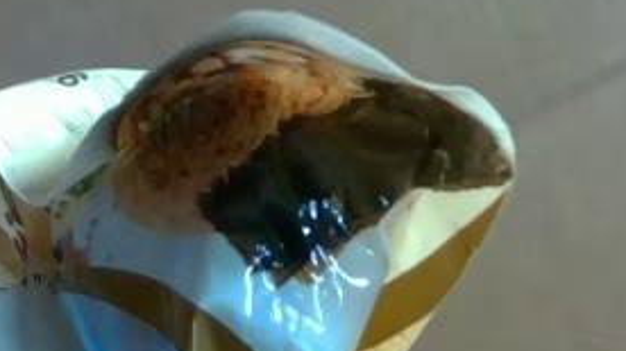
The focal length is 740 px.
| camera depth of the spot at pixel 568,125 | 23.6 centimeters. |
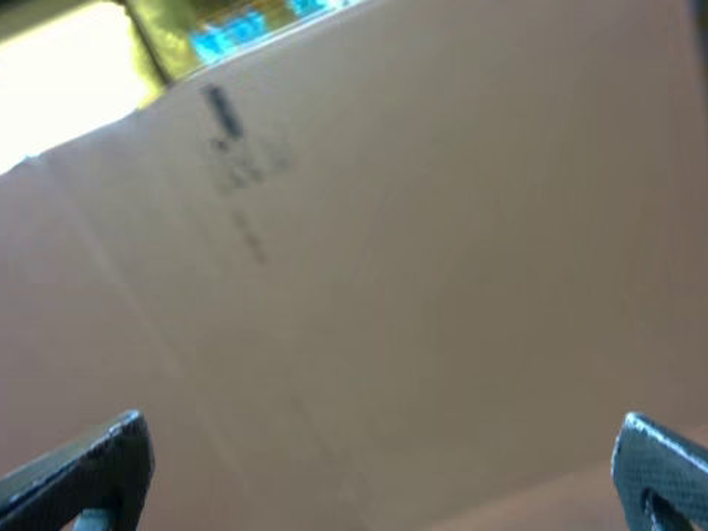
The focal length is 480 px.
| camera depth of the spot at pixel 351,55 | 57.0 centimeters. |
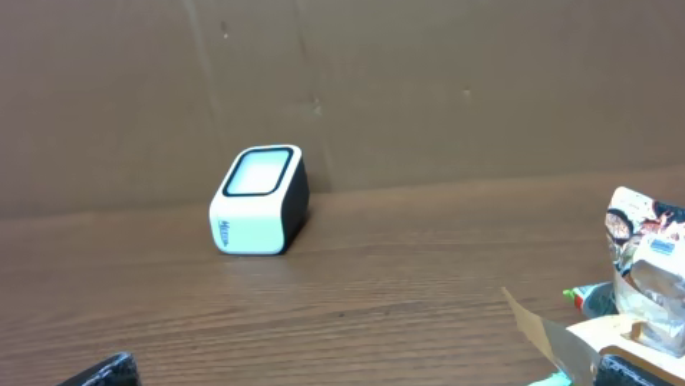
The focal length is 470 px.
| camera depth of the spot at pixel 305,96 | 62.2 centimeters. |
